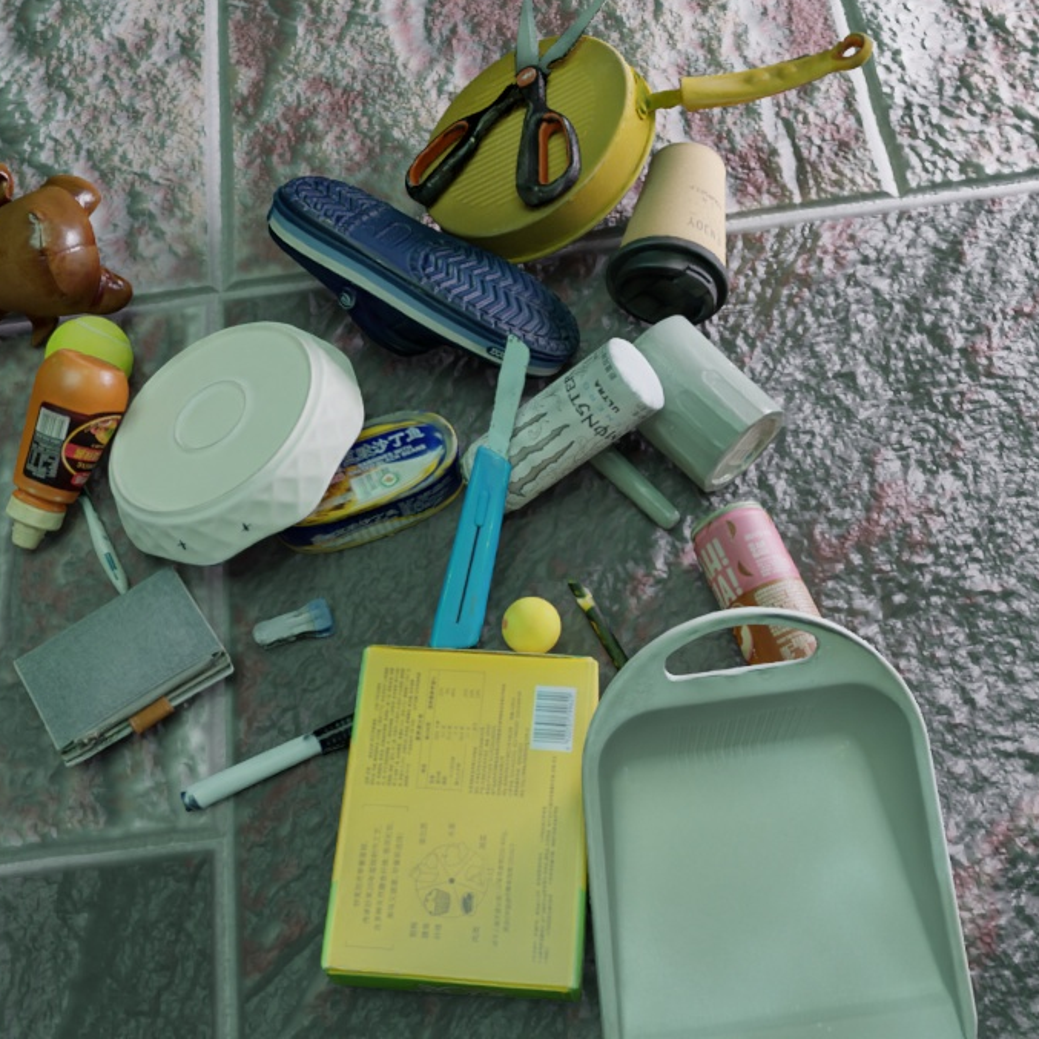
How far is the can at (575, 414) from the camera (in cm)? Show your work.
Edges: (505, 500), (662, 386)
Physical size parallel to the image plane ≈ 13.5 cm
Size in pixels = √((662 - 505)² + (500 - 386)²) = 194 px
Focal length ≈ 1410 px
Distance = focal length · physical size / size in pixels = 1410 · 13.5 / 194 = 98.1 cm
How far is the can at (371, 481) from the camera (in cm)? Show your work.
Edges: (431, 412), (320, 553)
Physical size parallel to the image plane ≈ 13.0 cm
Size in pixels = √((431 - 320)² + (553 - 412)²) = 179 px
Distance = focal length · physical size / size in pixels = 1410 · 13.0 / 179 = 102.4 cm
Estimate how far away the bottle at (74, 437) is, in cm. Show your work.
Edges: (97, 358), (13, 545)
Physical size parallel to the image plane ≈ 15.0 cm
Size in pixels = √((97 - 13)² + (545 - 358)²) = 205 px
Distance = focal length · physical size / size in pixels = 1410 · 15.0 / 205 = 103.2 cm
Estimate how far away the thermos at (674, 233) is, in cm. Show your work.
Edges: (664, 145), (664, 319)
Physical size parallel to the image plane ≈ 13.3 cm
Size in pixels = 319 - 145 = 174 px
Distance = focal length · physical size / size in pixels = 1410 · 13.3 / 174 = 107.8 cm
